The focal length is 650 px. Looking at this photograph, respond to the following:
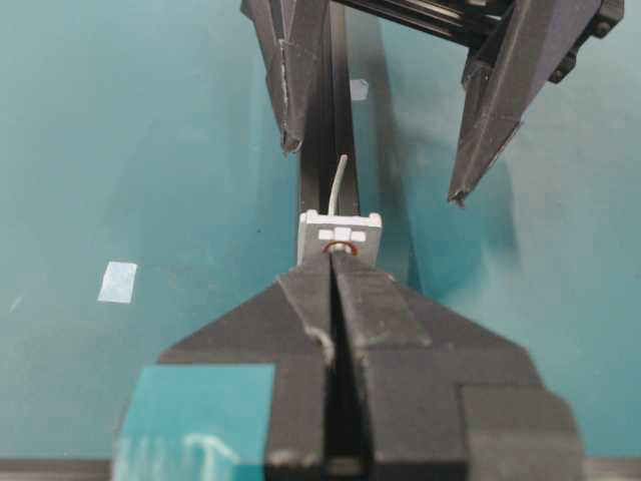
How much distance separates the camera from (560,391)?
0.212 meters

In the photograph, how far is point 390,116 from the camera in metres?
0.308

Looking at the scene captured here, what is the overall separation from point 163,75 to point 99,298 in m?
0.137

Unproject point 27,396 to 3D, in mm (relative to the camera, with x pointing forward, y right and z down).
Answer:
(191, -85, 43)

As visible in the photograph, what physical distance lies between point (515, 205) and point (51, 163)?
190 millimetres

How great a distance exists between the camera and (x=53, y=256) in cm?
22.8

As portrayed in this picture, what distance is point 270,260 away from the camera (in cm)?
23.7

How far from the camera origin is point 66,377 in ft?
0.644

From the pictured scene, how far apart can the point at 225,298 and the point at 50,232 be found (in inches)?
2.76

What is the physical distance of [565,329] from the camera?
9.04 inches

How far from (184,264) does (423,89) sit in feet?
0.535

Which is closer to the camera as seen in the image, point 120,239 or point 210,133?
point 120,239

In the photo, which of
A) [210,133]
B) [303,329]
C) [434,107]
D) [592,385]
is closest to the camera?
[303,329]

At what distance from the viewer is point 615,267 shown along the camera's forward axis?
254mm

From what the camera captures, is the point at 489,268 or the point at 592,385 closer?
the point at 592,385

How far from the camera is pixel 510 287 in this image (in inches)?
9.48

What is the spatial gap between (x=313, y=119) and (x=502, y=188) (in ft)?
0.307

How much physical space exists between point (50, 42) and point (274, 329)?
285 mm

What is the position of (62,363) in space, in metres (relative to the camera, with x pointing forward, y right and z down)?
(0.199, -0.078, 0.035)

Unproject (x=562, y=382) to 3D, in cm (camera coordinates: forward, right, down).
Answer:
(21.4, 8.1, 4.4)

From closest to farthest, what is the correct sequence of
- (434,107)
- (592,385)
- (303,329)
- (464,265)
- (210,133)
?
(303,329) → (592,385) → (464,265) → (210,133) → (434,107)

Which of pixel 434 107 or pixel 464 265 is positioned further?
pixel 434 107

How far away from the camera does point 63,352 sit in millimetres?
202
